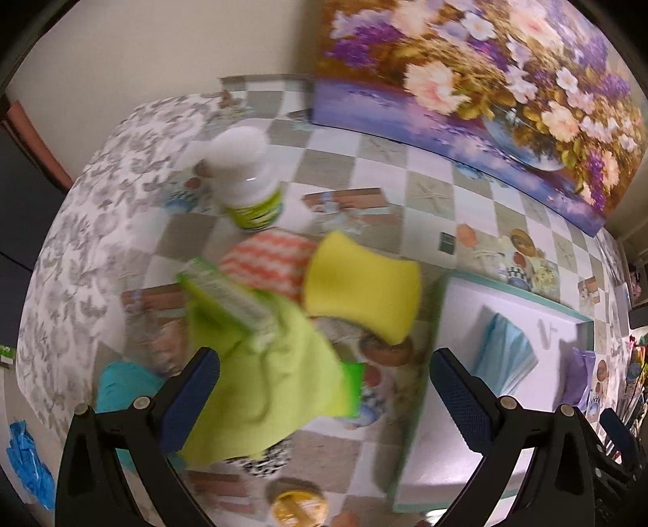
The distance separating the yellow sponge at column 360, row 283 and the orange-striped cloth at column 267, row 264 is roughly 8 cm.
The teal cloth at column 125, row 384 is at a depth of 12 cm.
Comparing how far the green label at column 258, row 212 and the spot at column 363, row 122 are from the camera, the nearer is the green label at column 258, row 212.
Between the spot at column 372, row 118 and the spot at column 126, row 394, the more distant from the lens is the spot at column 372, row 118.
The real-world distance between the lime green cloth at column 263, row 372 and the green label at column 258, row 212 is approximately 13 cm.
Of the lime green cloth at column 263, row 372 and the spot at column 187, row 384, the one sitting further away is the lime green cloth at column 263, row 372.
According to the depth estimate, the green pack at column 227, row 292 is 13 cm from the camera.
